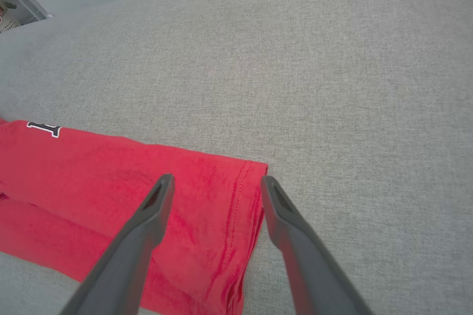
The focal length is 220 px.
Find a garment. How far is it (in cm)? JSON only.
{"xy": [68, 177], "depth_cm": 22.0}
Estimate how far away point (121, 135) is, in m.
0.23
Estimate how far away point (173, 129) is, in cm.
21.7
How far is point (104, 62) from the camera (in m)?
0.29
